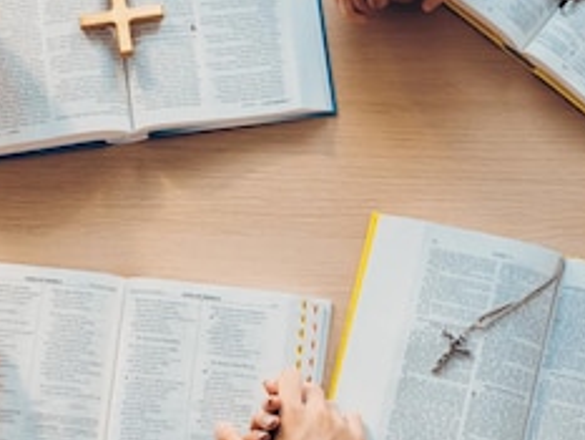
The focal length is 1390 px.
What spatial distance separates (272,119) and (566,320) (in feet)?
1.14

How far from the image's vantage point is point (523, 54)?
4.44ft

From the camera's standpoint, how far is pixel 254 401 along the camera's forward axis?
1330mm

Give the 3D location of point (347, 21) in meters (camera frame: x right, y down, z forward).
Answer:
(0.06, -0.20, 1.38)

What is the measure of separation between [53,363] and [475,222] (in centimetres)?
42

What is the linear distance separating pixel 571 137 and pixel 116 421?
20.4 inches

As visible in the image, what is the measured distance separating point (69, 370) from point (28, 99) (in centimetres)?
26

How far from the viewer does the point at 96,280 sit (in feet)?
4.40

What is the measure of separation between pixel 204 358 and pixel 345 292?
0.15 metres

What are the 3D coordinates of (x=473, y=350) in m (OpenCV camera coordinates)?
(0.17, 0.12, 1.32)

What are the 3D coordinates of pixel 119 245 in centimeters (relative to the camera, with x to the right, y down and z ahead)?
(-17, 2, 136)

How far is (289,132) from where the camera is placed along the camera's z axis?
1.37 m

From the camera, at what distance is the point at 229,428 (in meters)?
1.31

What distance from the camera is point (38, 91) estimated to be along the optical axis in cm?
137

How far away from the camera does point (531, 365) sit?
1321 mm

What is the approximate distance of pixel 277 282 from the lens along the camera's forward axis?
4.43 ft

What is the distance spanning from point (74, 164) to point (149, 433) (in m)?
0.27

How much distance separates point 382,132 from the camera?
1.37 metres
